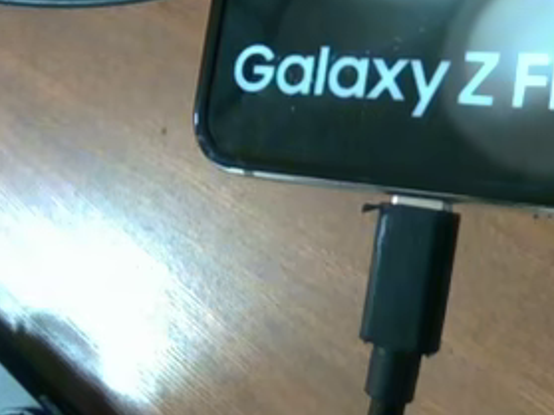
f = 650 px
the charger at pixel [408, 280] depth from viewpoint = 9 cm
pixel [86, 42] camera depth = 47 cm
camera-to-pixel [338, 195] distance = 35 cm
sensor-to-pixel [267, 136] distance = 9 cm
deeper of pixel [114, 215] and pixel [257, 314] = Pixel [114, 215]
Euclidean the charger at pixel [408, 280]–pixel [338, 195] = 27 cm
